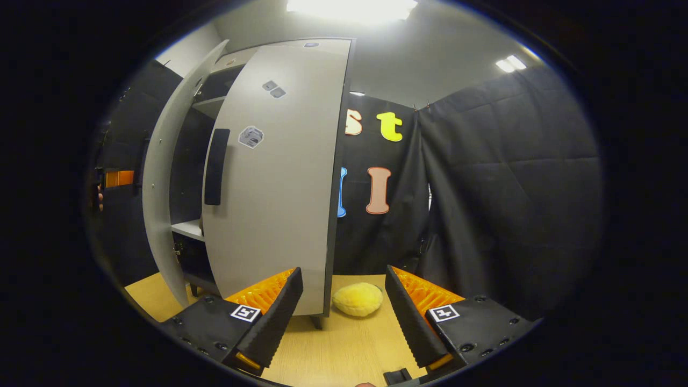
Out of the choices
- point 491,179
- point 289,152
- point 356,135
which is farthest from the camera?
point 356,135

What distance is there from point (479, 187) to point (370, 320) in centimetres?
78.7

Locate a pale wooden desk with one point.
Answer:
[333, 343]

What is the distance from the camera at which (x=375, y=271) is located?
3.540 feet

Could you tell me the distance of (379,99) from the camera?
1130 millimetres

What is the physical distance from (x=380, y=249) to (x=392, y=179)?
535 millimetres

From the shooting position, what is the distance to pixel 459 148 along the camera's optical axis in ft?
2.524

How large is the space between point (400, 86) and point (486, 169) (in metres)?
1.092

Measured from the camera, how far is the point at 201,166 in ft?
1.468

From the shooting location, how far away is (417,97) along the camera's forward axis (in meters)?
1.140

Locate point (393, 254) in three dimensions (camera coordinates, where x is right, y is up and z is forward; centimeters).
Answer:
(32.7, -43.7, 107.0)

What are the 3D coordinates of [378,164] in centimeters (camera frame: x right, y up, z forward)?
(21.6, 24.6, 107.9)

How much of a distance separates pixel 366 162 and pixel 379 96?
2.351 ft

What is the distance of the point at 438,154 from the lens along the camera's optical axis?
947mm

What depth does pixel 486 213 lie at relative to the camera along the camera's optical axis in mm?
580

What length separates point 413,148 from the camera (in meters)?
1.125

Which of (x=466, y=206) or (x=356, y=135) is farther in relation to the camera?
(x=356, y=135)

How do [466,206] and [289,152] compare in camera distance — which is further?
[466,206]
